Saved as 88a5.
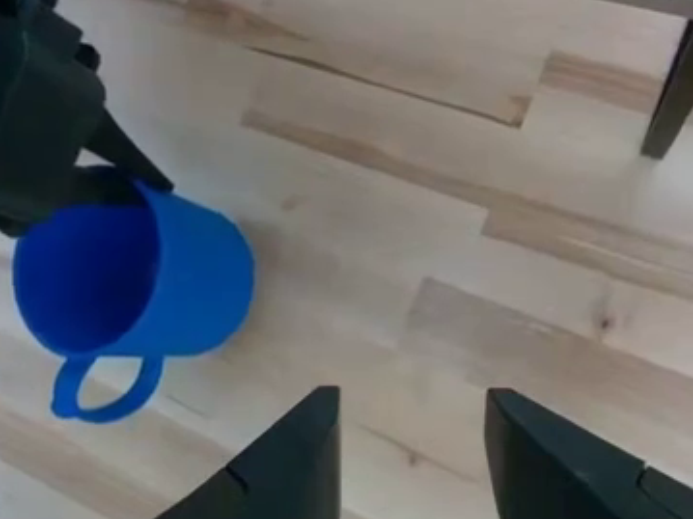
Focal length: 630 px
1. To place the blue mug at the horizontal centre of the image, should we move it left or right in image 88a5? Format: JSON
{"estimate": "right"}
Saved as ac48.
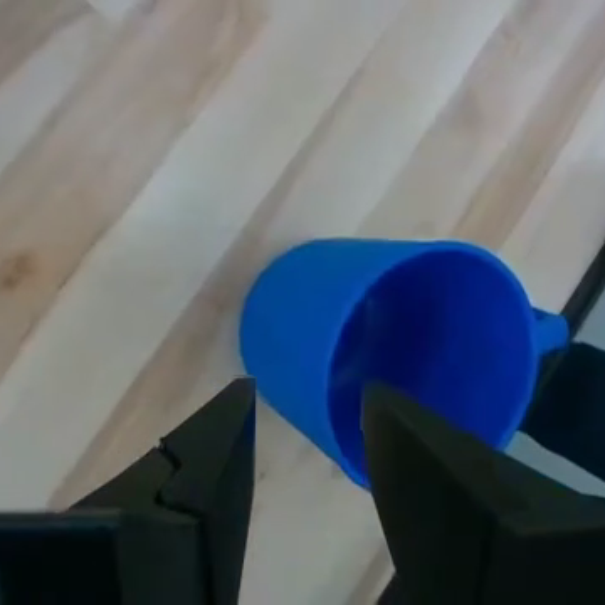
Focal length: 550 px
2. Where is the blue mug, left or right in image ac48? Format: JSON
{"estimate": "right"}
